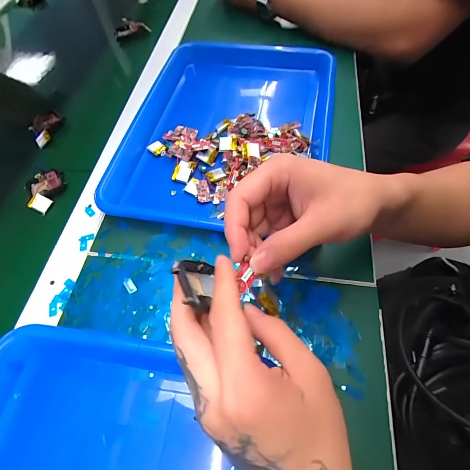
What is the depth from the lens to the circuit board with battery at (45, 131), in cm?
44.1
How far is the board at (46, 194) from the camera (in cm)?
38.0
